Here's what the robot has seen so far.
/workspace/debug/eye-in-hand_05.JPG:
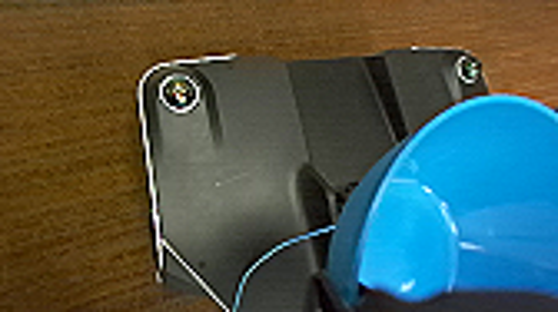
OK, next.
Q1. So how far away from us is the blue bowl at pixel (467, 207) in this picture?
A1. 19.3 cm.

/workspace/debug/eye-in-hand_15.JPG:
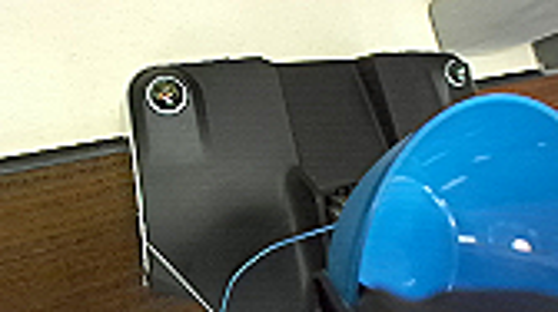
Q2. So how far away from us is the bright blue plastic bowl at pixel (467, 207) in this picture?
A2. 19.1 cm.

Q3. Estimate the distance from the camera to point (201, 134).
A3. 42.7 cm.

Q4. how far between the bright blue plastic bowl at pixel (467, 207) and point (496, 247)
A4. 2.7 cm.

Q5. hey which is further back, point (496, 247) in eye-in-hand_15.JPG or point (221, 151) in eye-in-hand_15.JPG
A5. Point (221, 151) in eye-in-hand_15.JPG.

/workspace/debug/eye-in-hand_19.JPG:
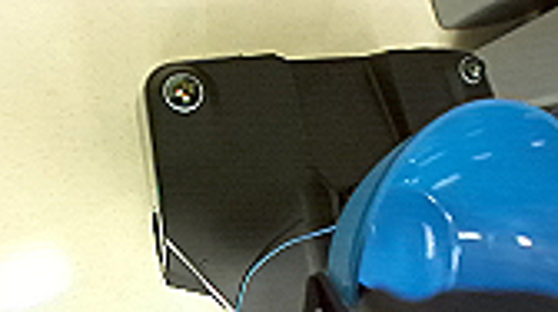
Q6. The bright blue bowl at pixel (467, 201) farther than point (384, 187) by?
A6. 5.3 cm.

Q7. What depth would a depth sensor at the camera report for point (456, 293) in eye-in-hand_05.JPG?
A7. 8.7 cm.

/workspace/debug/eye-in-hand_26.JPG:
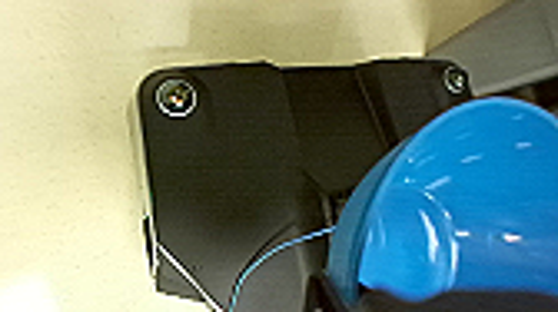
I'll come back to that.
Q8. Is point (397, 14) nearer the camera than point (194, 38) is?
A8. No.

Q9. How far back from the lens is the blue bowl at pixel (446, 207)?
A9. 18.6 cm.

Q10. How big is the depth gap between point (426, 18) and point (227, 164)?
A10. 59.2 cm.

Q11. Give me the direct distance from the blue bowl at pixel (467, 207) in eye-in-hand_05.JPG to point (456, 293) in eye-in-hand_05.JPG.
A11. 12.7 cm.

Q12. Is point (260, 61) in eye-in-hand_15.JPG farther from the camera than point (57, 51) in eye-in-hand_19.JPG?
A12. No.

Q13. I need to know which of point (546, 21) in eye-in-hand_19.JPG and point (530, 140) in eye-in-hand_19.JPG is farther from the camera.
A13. Point (546, 21) in eye-in-hand_19.JPG.

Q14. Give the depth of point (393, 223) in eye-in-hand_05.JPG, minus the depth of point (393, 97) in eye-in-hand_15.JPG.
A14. -36.0 cm.

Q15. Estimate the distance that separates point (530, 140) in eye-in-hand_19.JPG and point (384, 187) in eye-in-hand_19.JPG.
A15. 9.0 cm.

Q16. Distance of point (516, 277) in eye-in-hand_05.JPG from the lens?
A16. 17.6 cm.

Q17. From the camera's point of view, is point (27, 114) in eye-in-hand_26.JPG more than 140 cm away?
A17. No.

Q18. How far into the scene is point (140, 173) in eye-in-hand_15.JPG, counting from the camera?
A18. 39.4 cm.

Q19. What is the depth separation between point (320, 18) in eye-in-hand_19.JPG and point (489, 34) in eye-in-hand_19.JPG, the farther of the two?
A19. 15.3 cm.

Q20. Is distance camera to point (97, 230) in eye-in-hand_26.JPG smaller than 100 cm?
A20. Yes.

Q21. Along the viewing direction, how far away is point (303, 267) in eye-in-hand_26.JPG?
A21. 41.1 cm.

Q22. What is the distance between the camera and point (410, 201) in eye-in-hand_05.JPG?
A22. 18.9 cm.

